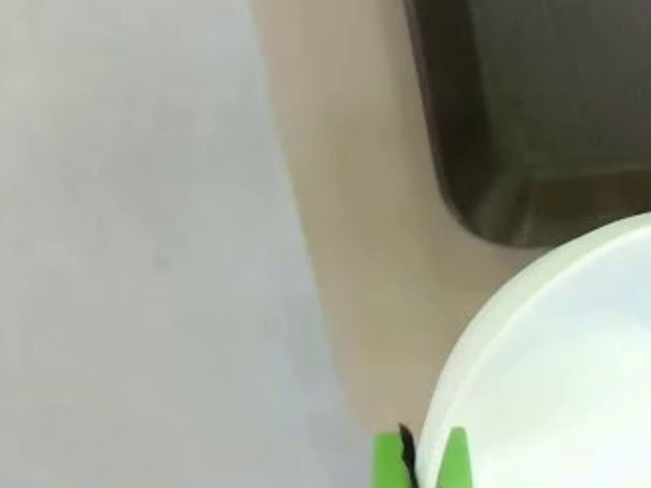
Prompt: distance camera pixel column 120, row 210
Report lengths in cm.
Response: 86.7 centimetres, roughly.

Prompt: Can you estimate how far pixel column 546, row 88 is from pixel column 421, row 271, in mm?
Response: Roughly 94 millimetres in a straight line.

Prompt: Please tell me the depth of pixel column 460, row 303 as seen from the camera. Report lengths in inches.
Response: About 12.1 inches.

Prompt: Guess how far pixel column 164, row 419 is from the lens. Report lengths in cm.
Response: About 101.7 centimetres from the camera.

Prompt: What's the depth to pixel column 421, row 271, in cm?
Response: 30.4 centimetres, roughly.

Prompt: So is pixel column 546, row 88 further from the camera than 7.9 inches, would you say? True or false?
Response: true

